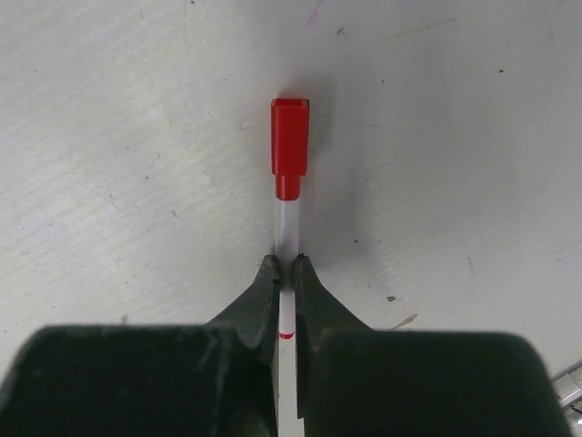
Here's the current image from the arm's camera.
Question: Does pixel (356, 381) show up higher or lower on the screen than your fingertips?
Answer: Lower

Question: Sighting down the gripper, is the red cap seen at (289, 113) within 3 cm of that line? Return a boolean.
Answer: False

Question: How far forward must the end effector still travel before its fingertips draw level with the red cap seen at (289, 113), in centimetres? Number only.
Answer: 1.5

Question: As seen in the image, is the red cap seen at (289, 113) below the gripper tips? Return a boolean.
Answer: False

